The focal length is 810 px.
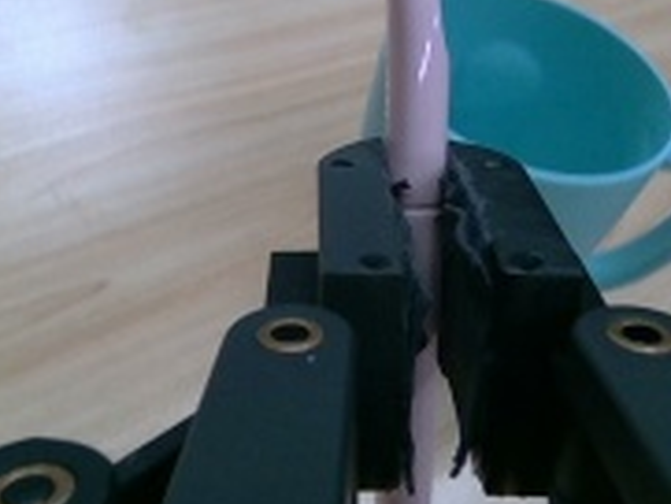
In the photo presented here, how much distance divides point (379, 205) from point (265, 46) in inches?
11.84

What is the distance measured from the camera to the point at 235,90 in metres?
0.350

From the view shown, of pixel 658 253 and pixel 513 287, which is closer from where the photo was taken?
pixel 513 287

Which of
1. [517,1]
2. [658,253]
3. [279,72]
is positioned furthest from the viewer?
[279,72]

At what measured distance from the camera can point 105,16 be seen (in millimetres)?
365

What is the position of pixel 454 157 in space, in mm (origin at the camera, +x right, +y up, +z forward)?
(15, 12, 102)

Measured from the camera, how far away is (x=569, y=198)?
0.205 m

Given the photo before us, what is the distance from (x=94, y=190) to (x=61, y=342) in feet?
0.218

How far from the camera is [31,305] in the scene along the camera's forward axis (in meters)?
0.264

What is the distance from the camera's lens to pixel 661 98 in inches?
8.98

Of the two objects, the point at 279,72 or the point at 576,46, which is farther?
the point at 279,72

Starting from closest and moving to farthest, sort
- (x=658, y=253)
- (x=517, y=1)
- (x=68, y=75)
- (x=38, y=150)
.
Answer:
1. (x=517, y=1)
2. (x=658, y=253)
3. (x=38, y=150)
4. (x=68, y=75)

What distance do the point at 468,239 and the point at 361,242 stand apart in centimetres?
1.4

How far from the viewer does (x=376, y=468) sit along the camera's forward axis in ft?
0.274

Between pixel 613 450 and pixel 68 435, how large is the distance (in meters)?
0.204

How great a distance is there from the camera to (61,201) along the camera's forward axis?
11.54 inches

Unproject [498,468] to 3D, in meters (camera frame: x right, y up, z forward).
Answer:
(0.017, -0.023, 0.086)

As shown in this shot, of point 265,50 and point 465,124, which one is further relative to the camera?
point 265,50

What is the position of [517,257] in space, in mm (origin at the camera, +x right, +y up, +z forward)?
(18, 0, 81)

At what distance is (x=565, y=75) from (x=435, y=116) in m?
0.170

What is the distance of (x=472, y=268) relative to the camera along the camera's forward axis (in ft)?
0.281

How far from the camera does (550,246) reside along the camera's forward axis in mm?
82

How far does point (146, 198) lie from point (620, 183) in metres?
0.174
